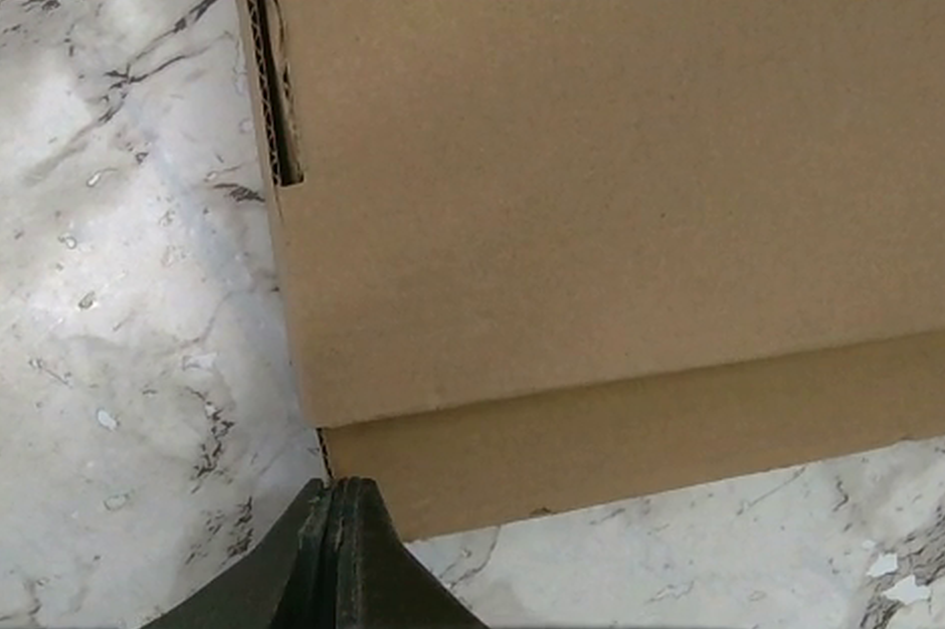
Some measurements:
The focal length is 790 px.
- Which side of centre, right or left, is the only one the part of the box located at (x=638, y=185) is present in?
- right
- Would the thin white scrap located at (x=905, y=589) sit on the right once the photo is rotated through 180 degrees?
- no
